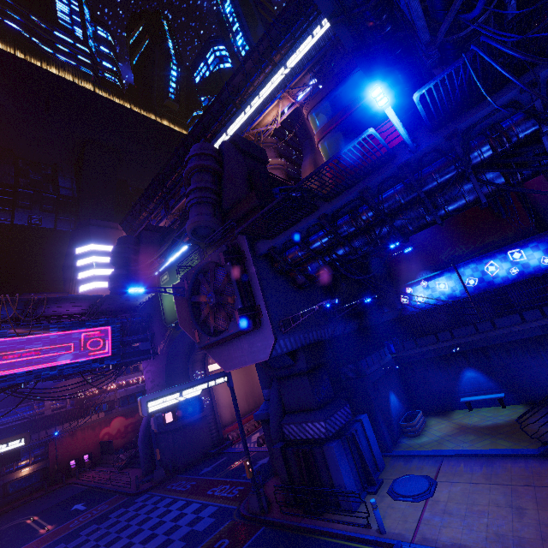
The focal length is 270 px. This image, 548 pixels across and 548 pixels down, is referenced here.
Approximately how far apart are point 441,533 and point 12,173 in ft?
305

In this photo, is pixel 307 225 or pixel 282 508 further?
pixel 282 508

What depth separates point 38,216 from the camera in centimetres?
6862

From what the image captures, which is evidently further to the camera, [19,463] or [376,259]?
[19,463]

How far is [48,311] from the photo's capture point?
21938 millimetres

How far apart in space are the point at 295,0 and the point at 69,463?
217 feet

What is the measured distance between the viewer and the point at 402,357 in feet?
70.2

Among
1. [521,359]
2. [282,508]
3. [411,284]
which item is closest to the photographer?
[282,508]

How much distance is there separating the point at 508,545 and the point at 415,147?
12.5 meters

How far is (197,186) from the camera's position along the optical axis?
2061cm

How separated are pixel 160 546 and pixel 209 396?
646 inches

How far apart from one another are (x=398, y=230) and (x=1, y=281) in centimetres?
8578

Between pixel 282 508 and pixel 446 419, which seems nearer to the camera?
pixel 282 508

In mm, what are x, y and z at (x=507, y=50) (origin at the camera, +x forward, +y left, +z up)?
(5801, -4940, 4740)

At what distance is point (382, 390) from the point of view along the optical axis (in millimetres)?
18359

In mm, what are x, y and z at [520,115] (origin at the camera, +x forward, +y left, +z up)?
(8258, -7419, 4787)

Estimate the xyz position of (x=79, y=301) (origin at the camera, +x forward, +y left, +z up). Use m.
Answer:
(22.12, 15.73, -2.25)

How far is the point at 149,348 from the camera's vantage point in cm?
2864

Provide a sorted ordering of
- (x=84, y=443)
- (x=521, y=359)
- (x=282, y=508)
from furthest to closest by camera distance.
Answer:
(x=84, y=443)
(x=521, y=359)
(x=282, y=508)

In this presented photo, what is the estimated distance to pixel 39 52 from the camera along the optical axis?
72.0 metres

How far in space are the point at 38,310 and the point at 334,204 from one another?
78.0 feet

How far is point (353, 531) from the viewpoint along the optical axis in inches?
426

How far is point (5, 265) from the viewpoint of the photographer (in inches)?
2559
